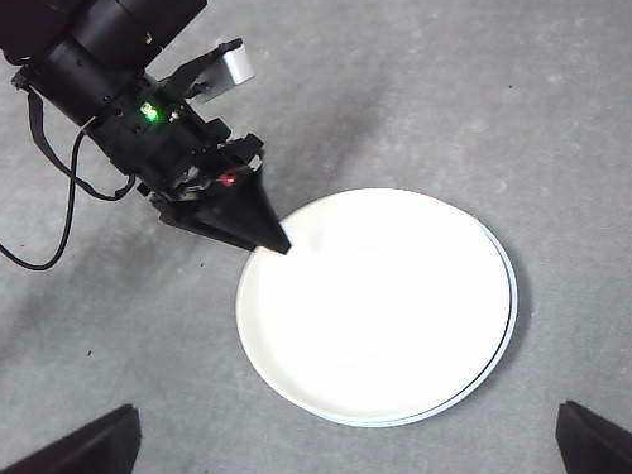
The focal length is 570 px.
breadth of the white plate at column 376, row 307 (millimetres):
215
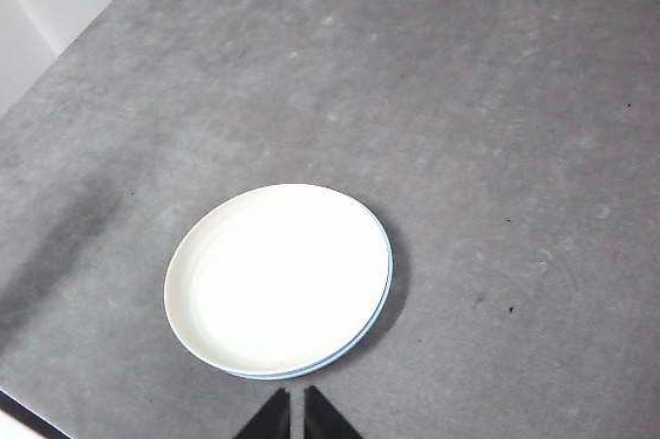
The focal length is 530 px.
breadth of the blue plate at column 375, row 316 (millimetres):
211
